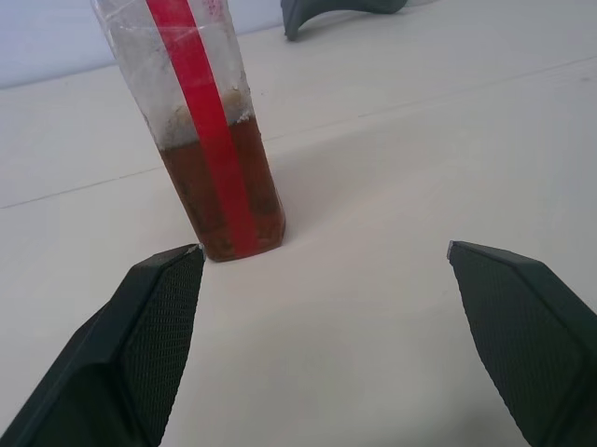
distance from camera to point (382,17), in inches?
19.0 inches
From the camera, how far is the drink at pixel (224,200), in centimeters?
17.2 centimeters
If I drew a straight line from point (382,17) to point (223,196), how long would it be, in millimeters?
435 millimeters
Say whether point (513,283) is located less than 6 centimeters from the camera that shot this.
no
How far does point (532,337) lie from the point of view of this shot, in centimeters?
6.8 centimeters
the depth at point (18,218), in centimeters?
24.9 centimeters
